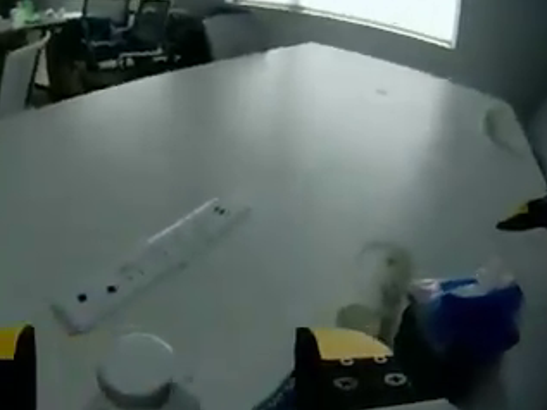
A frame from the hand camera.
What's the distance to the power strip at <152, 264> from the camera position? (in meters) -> About 0.401 m from the camera.
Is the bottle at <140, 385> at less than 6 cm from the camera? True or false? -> false
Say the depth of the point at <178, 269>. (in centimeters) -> Around 40.2 cm.
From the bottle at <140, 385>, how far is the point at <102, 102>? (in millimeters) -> 782 mm
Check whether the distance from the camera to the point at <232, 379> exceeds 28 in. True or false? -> false
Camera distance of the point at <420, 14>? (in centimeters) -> 176.0 cm from the camera.
